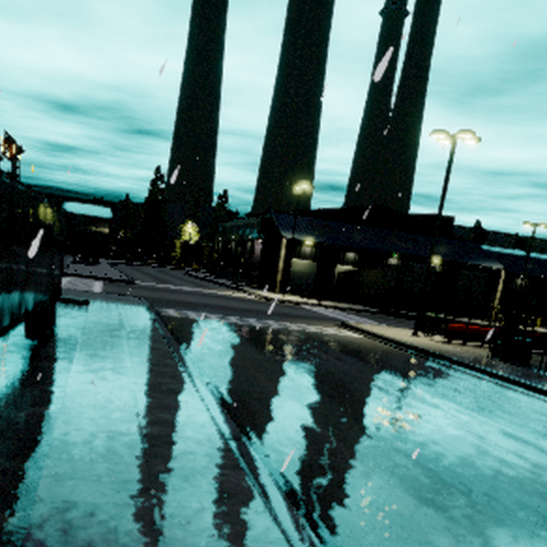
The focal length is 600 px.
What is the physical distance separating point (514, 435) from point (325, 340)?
46.6 feet

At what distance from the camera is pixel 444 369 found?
22.6m

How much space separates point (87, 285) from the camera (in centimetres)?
3985

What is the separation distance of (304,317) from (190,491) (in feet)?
105

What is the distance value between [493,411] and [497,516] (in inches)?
323

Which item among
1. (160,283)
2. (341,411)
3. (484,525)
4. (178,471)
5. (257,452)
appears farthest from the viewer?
(160,283)

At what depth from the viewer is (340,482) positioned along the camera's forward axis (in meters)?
8.35

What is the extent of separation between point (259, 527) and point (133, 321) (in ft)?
55.0

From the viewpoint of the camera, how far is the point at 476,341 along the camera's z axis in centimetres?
3365

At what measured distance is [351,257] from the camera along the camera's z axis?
222 feet

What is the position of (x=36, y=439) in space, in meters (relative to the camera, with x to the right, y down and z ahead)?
(-3.69, 2.56, 8.74)

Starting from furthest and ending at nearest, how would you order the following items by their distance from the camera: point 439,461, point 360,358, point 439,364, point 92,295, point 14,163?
point 14,163 > point 92,295 > point 439,364 > point 360,358 > point 439,461

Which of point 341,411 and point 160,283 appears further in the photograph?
point 160,283

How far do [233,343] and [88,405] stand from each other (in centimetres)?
1216

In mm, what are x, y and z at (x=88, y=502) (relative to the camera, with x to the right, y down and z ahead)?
(-1907, 2362, 5733)

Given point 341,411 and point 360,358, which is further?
point 360,358

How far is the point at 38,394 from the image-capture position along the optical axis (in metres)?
11.4

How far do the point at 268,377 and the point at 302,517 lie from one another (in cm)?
918

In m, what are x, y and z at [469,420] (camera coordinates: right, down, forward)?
(4.57, 3.50, 14.09)

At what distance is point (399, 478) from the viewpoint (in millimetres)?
8952

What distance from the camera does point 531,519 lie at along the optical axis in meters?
8.04

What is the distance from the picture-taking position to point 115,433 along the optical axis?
322 inches

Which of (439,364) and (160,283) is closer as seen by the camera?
(439,364)
